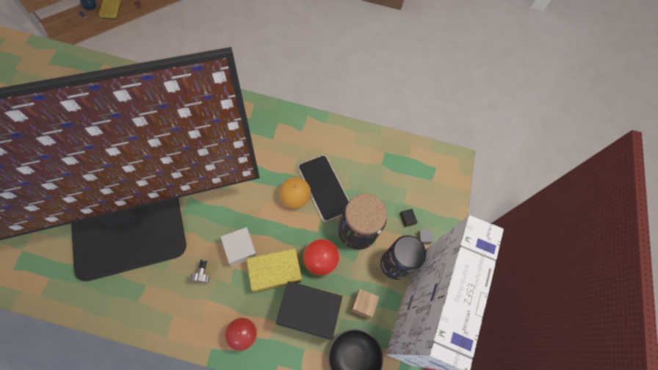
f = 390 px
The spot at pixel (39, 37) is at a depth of 101.6 cm.
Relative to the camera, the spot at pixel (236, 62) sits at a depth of 180.4 cm.
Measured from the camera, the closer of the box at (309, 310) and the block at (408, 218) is the box.
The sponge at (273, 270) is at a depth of 79.3 cm.
